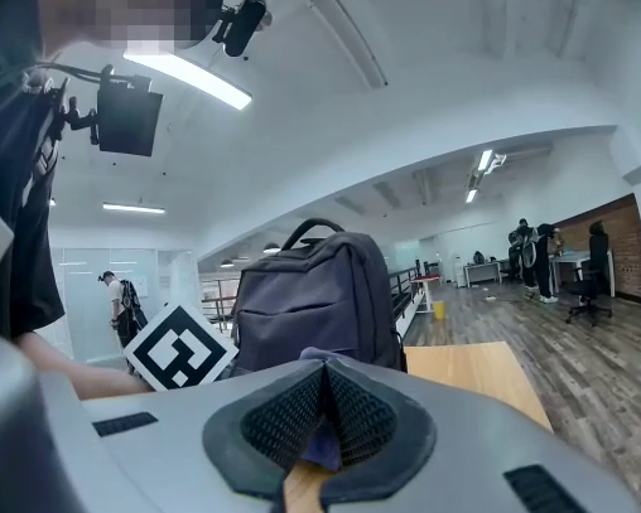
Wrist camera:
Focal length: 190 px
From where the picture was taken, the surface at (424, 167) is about 1.92 m away.
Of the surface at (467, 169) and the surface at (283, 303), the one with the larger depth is the surface at (467, 169).
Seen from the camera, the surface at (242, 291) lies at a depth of 0.37 m.
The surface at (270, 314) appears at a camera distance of 0.30 m.
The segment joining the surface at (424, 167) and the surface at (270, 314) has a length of 2.35 m.
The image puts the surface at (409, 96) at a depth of 1.81 m.
